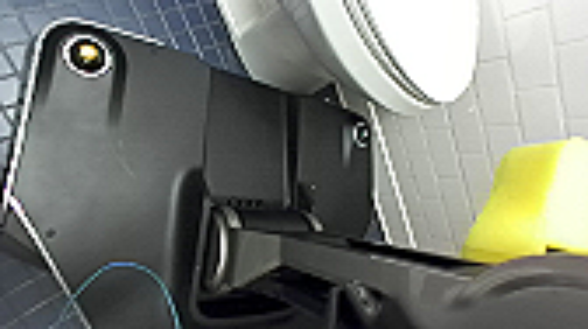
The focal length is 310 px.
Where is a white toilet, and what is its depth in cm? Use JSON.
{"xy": [393, 47], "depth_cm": 49.5}
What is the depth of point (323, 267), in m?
0.303
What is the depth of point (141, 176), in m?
0.440
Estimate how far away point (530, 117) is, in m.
0.691
